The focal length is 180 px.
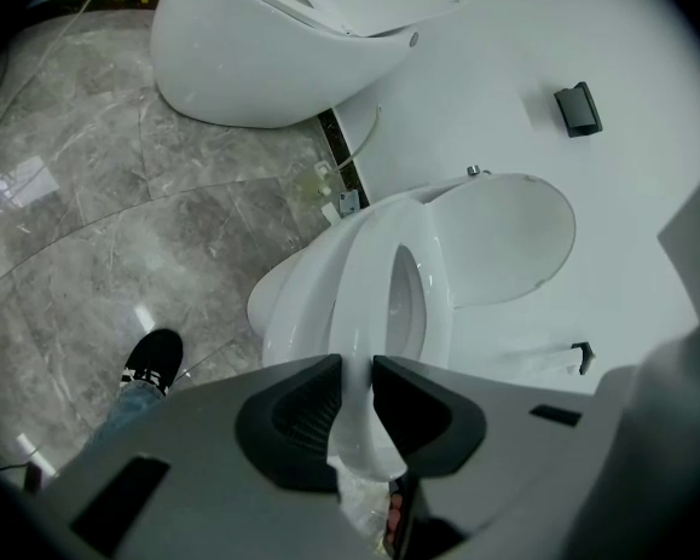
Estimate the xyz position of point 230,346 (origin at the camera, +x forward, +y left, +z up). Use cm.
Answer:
(41.1, 30.8, -17.4)

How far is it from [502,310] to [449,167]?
2.022 feet

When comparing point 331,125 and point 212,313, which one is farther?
point 331,125

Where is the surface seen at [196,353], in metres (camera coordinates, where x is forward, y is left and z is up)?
(0.344, 0.362, -0.178)

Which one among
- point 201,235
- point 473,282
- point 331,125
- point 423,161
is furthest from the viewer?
point 331,125

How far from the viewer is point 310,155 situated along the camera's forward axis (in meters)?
0.690

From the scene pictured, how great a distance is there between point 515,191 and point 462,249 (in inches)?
7.92

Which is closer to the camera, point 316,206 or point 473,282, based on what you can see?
point 473,282

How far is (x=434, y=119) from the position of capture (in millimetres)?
518

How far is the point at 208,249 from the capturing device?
391 mm

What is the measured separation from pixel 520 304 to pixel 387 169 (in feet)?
2.653

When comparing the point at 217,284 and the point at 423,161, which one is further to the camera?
the point at 423,161

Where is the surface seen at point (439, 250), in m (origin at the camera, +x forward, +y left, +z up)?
(0.433, -0.230, 0.073)

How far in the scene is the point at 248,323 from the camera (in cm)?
45.7

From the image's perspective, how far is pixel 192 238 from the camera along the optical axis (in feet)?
1.186

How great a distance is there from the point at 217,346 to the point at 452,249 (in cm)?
64.5

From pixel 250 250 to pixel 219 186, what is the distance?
0.685 feet

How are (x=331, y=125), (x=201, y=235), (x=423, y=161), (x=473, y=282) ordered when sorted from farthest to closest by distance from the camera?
(x=331, y=125)
(x=423, y=161)
(x=473, y=282)
(x=201, y=235)

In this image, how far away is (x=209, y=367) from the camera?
36.3cm

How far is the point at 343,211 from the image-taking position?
80.1 centimetres

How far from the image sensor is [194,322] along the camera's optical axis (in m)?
0.351

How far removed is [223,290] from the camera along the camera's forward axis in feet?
1.357

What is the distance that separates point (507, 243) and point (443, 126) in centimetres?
52.4
